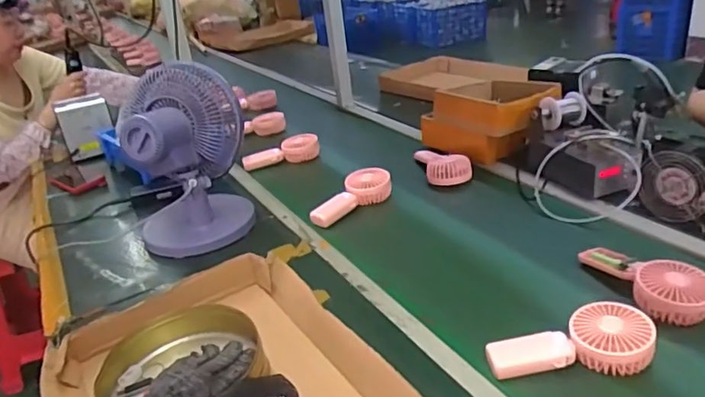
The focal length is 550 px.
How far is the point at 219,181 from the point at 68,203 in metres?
0.35

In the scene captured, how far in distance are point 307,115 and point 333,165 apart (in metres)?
0.39

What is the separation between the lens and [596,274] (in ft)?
2.53

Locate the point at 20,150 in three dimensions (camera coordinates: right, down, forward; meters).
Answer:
(-0.922, -0.132, 1.521)

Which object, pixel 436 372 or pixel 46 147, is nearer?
pixel 436 372

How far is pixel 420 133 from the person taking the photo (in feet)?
4.30

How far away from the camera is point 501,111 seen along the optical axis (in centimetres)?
105.6

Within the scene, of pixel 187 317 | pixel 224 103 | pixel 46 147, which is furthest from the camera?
pixel 46 147

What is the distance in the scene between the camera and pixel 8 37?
1.52 m

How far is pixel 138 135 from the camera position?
34.12 inches

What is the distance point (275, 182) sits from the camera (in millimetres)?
1237

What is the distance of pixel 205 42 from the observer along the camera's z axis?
277.7cm

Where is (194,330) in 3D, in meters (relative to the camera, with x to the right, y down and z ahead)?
(-0.207, 0.174, 0.720)

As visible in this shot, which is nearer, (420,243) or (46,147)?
(420,243)

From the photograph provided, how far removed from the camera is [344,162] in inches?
49.76

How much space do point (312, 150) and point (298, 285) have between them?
59.2 centimetres

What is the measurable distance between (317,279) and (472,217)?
0.32 metres

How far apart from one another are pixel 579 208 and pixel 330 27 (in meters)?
0.87

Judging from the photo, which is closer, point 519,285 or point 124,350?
point 124,350

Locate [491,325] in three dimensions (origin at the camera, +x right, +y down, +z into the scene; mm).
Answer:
(180, 164, 707)

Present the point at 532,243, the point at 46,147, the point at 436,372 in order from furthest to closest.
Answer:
the point at 46,147, the point at 532,243, the point at 436,372

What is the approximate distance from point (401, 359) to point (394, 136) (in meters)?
0.75

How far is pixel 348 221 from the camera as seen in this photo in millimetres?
1006
